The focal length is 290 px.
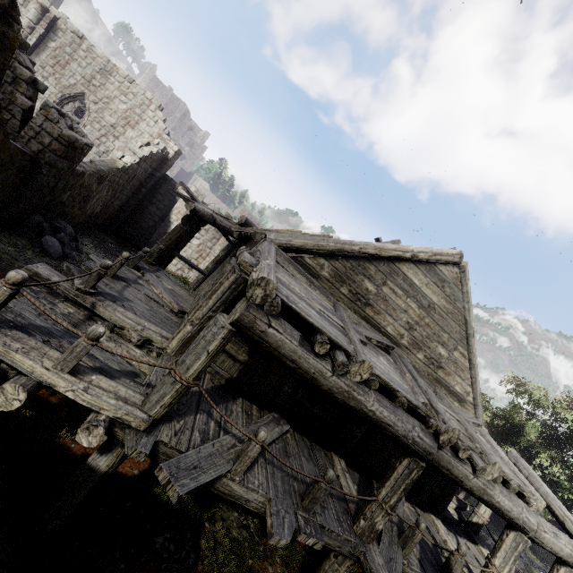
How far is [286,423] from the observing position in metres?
6.52

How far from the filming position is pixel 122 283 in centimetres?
731

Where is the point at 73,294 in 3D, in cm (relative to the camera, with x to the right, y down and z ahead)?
(-403, 14, 543)

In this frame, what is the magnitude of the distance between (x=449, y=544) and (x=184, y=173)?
86.0 metres

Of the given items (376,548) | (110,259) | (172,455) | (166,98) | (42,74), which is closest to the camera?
(172,455)

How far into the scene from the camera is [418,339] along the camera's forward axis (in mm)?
7863

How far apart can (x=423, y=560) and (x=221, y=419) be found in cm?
549

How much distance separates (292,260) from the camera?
6535 mm

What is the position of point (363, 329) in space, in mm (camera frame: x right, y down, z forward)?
(1859, 1021, 6879)

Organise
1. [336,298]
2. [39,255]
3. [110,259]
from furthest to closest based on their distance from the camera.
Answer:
[110,259] > [39,255] > [336,298]

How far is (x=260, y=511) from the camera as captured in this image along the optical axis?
4523 mm

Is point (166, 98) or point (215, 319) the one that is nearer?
point (215, 319)

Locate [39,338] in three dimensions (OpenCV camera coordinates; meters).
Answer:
(-3.50, 0.74, 4.07)

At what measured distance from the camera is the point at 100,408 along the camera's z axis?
3707 millimetres

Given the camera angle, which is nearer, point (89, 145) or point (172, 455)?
point (172, 455)

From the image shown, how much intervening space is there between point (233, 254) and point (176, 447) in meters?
7.42

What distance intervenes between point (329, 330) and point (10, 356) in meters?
4.36

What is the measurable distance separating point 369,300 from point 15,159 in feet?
39.5

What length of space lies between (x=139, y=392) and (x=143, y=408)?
56 cm

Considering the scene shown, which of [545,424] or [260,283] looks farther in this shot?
[545,424]

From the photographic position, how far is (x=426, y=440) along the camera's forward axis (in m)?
5.27

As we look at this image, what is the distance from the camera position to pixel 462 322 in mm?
7969

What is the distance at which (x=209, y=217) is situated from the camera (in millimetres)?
9961
